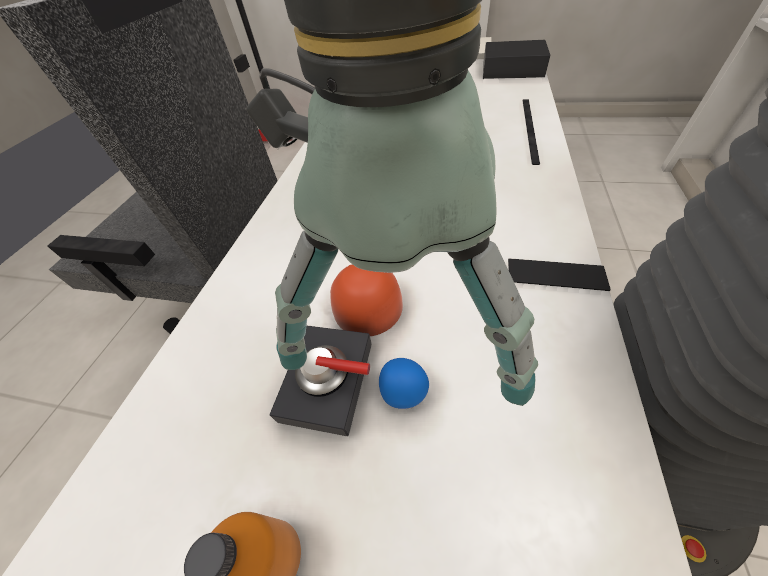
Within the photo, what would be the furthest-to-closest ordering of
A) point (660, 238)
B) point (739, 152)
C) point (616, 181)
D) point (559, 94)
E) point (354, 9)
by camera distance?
point (559, 94) > point (616, 181) > point (660, 238) > point (739, 152) > point (354, 9)

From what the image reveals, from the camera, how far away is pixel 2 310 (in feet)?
5.735

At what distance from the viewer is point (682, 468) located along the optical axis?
0.503 m

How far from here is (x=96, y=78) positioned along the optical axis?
59.3 centimetres

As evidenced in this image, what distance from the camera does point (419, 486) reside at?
0.414 m

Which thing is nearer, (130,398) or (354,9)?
(354,9)

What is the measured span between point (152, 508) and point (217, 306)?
0.327 m

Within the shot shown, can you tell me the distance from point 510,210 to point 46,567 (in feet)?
3.043

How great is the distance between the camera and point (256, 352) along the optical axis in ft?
1.837

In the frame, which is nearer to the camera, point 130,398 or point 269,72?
point 269,72

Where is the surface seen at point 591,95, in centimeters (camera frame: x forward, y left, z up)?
(247.1, -156.9, 145.5)

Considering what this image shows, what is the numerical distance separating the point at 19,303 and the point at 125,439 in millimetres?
2051

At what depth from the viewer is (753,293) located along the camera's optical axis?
33.9 cm

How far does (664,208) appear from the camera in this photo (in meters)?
1.802

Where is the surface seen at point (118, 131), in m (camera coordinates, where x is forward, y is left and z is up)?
(0.640, 0.520, 0.307)

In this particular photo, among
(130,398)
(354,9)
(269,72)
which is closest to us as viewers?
(354,9)

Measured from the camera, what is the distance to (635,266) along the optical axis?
156.4 centimetres

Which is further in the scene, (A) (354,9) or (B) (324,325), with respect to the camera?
(B) (324,325)

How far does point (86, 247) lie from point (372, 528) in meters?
1.057

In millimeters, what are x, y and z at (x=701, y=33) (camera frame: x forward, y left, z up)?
(2097, -2037, 1633)

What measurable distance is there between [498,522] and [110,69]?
3.190 feet

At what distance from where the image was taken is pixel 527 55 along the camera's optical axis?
1.157 m

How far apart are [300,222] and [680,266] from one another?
527 mm
